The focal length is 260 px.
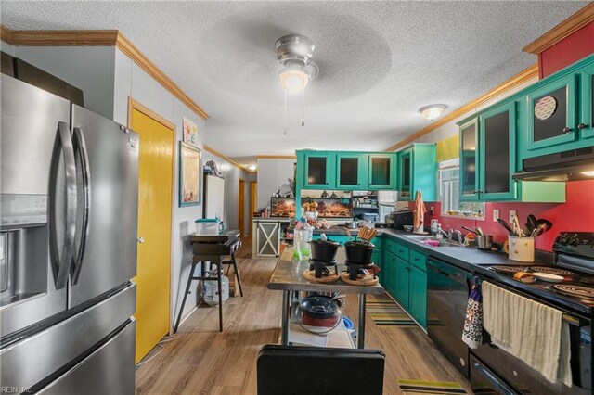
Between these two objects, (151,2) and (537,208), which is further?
(537,208)

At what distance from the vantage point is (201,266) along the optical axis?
3.29 meters

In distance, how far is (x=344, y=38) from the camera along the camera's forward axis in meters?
1.78

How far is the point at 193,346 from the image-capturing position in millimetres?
2412

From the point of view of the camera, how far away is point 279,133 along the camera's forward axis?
4.49 metres

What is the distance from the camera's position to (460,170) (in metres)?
2.68

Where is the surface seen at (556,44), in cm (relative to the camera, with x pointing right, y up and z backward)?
(178, 105, -179)

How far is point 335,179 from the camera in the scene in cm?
455

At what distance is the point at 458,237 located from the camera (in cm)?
303

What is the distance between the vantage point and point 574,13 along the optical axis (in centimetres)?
156

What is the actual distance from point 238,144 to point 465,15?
4.52 m

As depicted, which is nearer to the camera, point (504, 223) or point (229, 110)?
point (504, 223)

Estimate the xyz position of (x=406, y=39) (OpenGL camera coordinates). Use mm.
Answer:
(747, 1075, -1772)

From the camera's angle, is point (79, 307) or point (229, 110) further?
point (229, 110)

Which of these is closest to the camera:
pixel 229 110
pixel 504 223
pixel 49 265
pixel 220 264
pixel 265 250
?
pixel 49 265

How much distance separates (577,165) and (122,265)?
256 centimetres

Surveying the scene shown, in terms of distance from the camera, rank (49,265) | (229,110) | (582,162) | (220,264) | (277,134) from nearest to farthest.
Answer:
(49,265), (582,162), (220,264), (229,110), (277,134)

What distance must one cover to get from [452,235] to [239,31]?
10.5 ft

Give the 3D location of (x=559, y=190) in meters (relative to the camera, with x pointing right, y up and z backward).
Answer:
(1.90, 0.05, -1.89)

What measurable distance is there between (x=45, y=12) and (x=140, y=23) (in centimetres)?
51

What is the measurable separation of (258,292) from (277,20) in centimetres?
337

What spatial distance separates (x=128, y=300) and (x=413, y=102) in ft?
10.4

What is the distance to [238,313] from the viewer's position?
10.2ft
